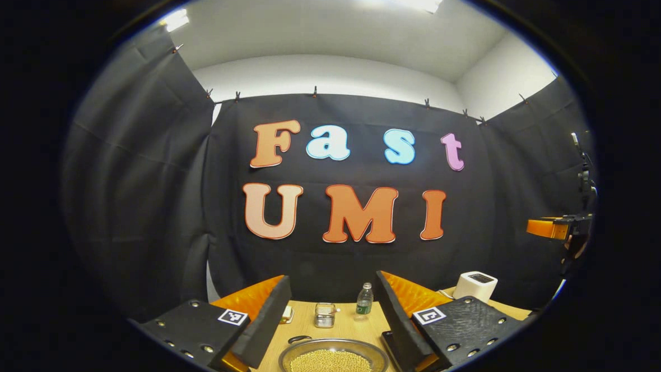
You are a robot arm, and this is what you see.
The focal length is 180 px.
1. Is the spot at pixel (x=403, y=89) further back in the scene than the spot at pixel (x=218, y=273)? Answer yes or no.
yes
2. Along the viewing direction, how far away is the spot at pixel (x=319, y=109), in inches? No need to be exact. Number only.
35
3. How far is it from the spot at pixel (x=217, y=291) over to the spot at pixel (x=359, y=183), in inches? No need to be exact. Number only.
41
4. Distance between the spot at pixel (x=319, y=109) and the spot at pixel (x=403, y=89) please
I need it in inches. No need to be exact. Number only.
35
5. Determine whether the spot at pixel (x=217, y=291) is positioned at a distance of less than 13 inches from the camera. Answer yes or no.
no
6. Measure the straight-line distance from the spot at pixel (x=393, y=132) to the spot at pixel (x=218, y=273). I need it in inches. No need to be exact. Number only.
50
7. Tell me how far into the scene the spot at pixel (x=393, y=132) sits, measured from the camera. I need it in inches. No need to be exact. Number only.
34
